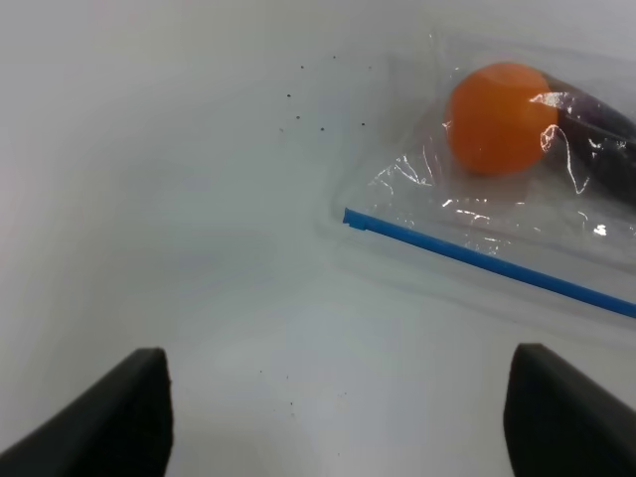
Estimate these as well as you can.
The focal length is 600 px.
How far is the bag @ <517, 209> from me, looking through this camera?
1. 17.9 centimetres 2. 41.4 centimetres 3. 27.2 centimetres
2

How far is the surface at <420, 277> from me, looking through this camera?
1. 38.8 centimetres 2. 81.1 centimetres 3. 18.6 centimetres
1

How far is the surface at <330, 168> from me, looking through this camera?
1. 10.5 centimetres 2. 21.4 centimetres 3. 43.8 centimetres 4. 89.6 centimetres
3

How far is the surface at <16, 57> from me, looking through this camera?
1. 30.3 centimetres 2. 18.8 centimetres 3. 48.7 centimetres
3

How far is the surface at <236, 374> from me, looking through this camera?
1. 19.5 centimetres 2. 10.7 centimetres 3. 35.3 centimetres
3

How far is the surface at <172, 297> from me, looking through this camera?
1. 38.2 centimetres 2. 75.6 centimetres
1

